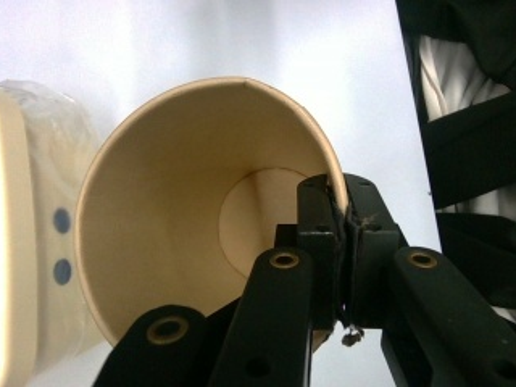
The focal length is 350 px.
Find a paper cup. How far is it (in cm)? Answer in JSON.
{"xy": [203, 163], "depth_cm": 16.6}
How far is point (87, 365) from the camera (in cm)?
28.5
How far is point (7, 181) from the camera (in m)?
0.16
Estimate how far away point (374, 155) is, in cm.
29.4
